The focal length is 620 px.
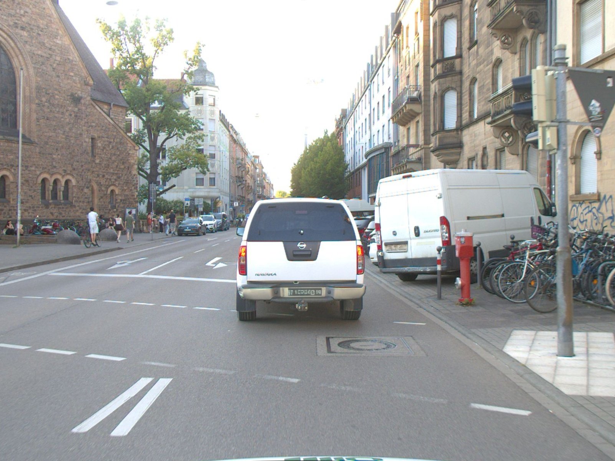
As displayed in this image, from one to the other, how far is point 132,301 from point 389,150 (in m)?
36.8

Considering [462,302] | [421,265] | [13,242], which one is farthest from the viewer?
[13,242]

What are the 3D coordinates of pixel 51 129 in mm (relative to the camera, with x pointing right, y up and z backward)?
(-17357, 6509, -41828)

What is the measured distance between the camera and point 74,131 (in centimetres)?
4371

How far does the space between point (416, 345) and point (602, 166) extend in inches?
512

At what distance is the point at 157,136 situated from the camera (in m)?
70.9

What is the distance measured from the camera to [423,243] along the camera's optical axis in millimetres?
13627

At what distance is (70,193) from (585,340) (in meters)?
41.8

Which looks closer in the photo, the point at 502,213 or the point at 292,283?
the point at 292,283

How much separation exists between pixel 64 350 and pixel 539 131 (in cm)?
600

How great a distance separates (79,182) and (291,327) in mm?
39397

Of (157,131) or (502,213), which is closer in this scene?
(502,213)

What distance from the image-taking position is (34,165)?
40386 mm

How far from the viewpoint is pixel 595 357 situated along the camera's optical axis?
21.6 feet

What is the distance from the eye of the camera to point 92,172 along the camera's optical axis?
4542cm

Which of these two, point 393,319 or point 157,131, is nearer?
point 393,319

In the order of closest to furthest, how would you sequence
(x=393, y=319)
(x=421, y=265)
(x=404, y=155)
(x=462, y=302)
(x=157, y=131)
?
(x=393, y=319), (x=462, y=302), (x=421, y=265), (x=404, y=155), (x=157, y=131)

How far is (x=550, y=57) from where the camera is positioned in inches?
247

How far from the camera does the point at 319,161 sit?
7984cm

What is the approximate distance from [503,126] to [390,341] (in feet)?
60.3

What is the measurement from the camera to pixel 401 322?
882cm

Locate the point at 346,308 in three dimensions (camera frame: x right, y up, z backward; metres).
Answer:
(0.58, -1.13, -9.40)

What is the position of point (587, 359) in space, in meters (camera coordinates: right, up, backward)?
(2.91, -1.28, -6.51)
